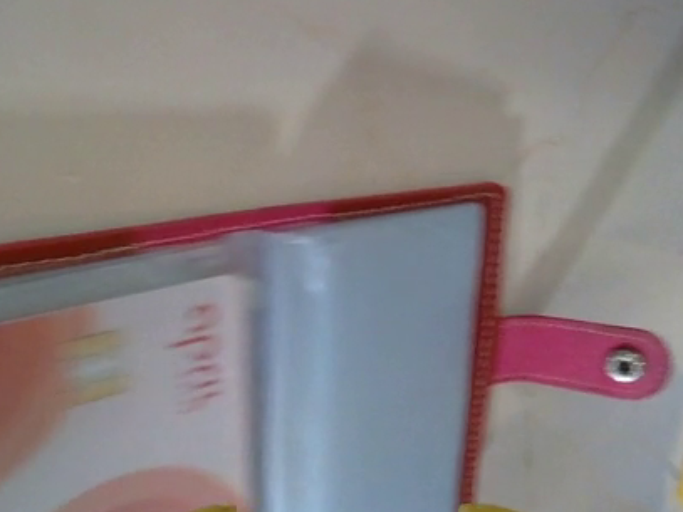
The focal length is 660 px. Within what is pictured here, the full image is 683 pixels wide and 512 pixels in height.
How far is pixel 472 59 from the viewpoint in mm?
157

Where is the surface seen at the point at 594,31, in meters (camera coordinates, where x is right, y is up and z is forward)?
(0.071, 0.063, 0.189)

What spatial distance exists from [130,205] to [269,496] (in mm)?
67

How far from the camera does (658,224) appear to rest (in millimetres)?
248

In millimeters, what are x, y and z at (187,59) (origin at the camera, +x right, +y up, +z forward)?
(-26, 32, 111)

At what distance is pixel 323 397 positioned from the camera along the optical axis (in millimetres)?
138

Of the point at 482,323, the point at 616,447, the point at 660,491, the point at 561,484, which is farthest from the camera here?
the point at 660,491

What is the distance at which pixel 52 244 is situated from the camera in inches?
3.98

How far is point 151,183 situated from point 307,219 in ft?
0.112

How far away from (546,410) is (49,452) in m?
0.170

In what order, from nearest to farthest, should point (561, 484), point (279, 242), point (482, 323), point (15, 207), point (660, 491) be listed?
point (15, 207)
point (279, 242)
point (482, 323)
point (561, 484)
point (660, 491)

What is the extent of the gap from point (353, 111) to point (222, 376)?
59 mm

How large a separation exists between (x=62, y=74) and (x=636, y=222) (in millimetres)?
200

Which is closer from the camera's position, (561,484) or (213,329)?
(213,329)

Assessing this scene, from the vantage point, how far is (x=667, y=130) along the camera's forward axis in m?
0.233

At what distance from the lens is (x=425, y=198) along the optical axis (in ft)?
0.514

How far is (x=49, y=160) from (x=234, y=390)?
0.051m

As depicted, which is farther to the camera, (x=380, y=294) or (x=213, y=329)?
(x=380, y=294)

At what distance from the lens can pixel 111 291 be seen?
10.5 cm

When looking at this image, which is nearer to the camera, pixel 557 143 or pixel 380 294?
pixel 380 294

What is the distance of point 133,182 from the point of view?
0.359 feet

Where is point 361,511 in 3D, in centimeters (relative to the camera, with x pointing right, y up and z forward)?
(0.5, -6.1, 15.4)

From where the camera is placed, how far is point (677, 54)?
225 mm
